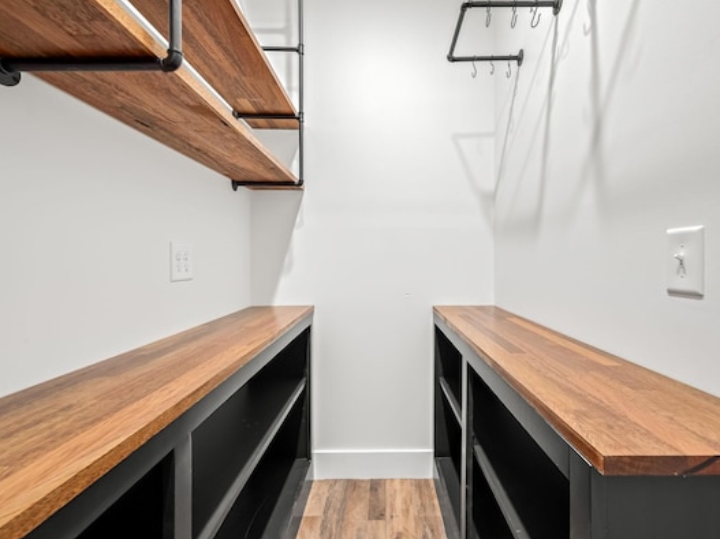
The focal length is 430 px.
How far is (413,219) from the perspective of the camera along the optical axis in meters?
2.00

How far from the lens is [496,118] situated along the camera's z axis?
1.95 meters

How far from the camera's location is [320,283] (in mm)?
2030

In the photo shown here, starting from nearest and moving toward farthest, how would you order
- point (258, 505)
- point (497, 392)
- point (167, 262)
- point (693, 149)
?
1. point (693, 149)
2. point (497, 392)
3. point (167, 262)
4. point (258, 505)

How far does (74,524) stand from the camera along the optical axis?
0.47 meters

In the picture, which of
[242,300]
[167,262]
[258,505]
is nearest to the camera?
[167,262]

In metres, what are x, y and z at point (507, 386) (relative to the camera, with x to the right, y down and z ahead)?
(0.28, 0.22, 0.81)

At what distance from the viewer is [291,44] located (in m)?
2.01

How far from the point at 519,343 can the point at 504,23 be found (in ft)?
4.87

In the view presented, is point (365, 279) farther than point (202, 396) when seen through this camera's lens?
Yes

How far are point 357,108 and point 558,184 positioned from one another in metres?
1.09

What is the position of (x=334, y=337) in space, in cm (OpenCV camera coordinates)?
(-12, 32, 204)

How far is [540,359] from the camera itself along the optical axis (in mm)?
900

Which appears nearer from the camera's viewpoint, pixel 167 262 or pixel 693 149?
pixel 693 149

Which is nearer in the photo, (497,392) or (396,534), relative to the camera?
(497,392)

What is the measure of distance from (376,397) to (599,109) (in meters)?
1.52

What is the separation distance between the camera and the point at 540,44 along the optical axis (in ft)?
4.65

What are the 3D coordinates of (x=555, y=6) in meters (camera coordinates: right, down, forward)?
(0.58, -0.79, 1.25)

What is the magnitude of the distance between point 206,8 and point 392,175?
3.58ft

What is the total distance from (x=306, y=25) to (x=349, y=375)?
1642 mm

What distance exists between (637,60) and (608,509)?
0.85 meters

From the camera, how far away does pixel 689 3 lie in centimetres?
70

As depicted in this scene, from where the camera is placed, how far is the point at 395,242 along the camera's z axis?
2008 millimetres
